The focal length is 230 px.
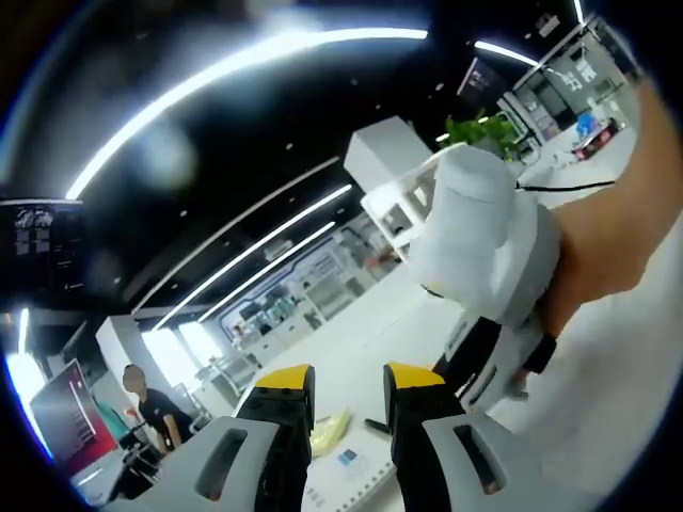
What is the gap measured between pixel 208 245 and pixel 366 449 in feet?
13.126

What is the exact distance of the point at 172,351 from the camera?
3378 mm

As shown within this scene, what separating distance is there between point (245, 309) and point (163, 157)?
11.629 feet

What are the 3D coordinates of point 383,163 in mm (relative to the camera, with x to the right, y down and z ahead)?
(554, -1418, 3118)

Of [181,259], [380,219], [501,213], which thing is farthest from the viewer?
[181,259]

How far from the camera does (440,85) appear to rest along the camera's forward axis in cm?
312.7

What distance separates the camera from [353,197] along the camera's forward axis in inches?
195.13

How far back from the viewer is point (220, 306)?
436.2 cm

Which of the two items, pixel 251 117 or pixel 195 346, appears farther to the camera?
pixel 195 346

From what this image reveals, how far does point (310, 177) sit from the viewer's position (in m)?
3.790

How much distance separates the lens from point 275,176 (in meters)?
3.171

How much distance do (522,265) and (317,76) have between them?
9.435ft

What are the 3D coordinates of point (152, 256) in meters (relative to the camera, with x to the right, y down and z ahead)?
(-2.796, -0.043, 2.375)

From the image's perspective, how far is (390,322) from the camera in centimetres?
49.9

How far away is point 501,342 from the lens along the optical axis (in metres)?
0.096

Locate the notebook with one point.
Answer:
[347, 469]

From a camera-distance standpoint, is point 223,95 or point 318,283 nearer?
point 223,95

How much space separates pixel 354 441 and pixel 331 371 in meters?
0.286
